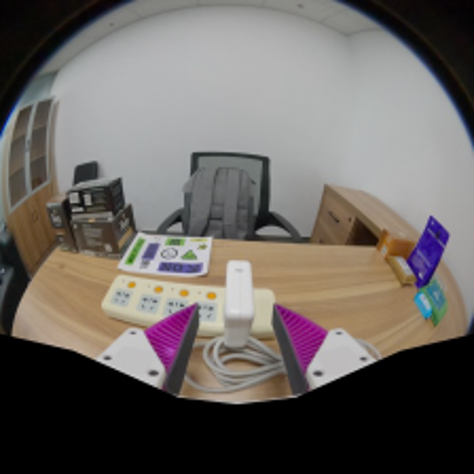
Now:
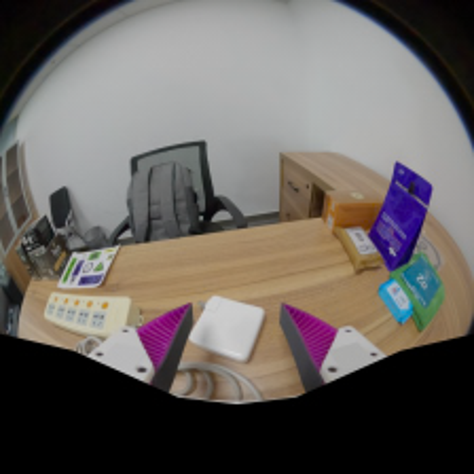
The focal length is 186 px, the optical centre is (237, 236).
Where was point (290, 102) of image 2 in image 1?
[335, 138]
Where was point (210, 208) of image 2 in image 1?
[260, 221]
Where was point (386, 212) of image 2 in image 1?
[419, 248]
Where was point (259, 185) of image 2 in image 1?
[292, 208]
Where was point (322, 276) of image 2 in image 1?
[386, 286]
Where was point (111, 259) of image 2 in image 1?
[206, 249]
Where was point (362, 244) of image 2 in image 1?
[406, 268]
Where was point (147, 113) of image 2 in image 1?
[204, 112]
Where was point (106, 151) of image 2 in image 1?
[153, 138]
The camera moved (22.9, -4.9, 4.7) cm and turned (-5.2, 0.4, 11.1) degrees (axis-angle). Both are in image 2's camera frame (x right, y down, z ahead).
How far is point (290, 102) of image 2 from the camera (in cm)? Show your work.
In image 1: (335, 138)
Lens distortion: too large to triangulate
Estimated depth ≈ 114.5 cm
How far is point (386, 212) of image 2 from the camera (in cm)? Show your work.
In image 1: (419, 248)
Lens distortion: too large to triangulate
Estimated depth ≈ 28.7 cm
